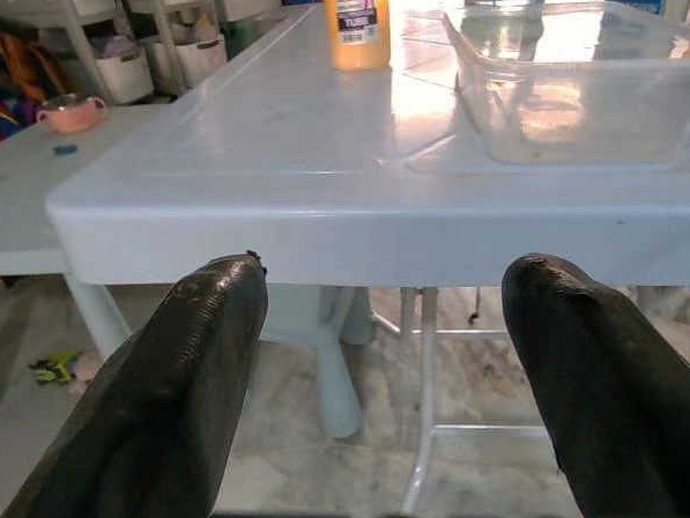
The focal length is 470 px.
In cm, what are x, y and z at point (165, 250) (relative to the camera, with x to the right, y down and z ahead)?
(-8.7, -0.4, 23.1)

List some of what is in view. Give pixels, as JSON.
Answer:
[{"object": "container", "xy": [585, 90]}]

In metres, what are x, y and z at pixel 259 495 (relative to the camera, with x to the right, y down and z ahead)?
(-0.151, 0.420, 0.851)

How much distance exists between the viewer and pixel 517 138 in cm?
23.5

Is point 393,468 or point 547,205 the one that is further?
point 393,468

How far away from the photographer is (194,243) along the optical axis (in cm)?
22.8

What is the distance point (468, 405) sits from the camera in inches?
37.25

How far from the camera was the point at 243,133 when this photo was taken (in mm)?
299

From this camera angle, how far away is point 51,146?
108.2 cm

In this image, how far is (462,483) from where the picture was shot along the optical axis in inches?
32.95

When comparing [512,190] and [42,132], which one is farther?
[42,132]

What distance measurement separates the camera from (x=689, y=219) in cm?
19.2

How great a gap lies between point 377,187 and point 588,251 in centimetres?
9.8

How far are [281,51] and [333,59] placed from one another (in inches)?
4.37

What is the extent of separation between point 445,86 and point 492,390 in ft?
2.531

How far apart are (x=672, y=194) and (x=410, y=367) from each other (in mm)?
876

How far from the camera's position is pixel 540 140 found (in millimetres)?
233

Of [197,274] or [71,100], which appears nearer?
[197,274]
